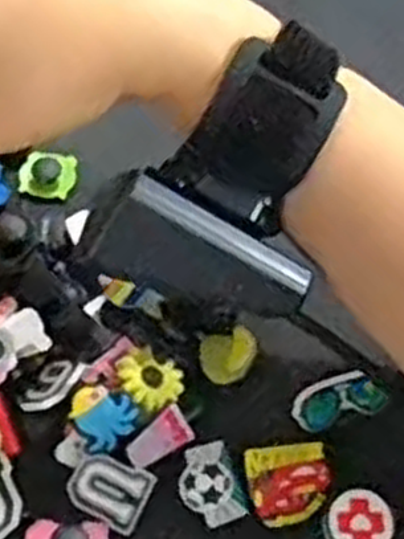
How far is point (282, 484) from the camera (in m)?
0.325
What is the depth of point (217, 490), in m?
0.319
